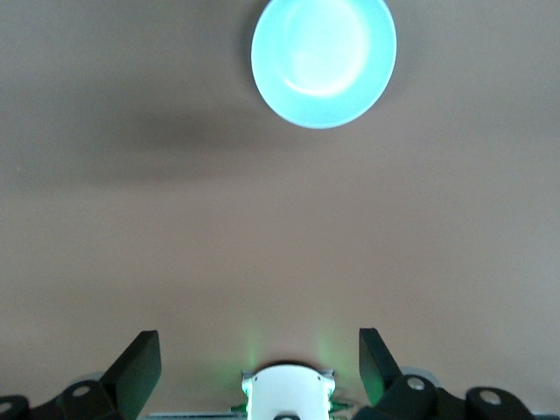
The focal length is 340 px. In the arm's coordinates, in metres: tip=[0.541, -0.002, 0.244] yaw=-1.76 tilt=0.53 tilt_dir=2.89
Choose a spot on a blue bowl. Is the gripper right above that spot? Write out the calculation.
Blue bowl: at (324, 54)
Going straight down, the gripper lands at: (278, 129)
Offset right in the picture: about 0.044 m
Offset up in the picture: about 0.075 m
Picture right, in the arm's axes = (cos(yaw), sin(yaw)) = (cos(-1.76), sin(-1.76)) = (-0.188, -0.982)
Picture up, in the arm's axes = (-sin(yaw), cos(yaw)) = (0.982, -0.188)
Move = offset right * picture right + offset up * picture up = 0.044 * (-0.188, -0.982) + 0.075 * (0.982, -0.188) = (0.065, -0.057) m
Target = tip + move = (0.541, -0.002) + (0.065, -0.057) = (0.606, -0.059) m
Length of the move = sqrt(0.065^2 + (-0.057)^2) = 0.086 m
Lined up (within 0.02 m)? 0.086 >= 0.02, so no
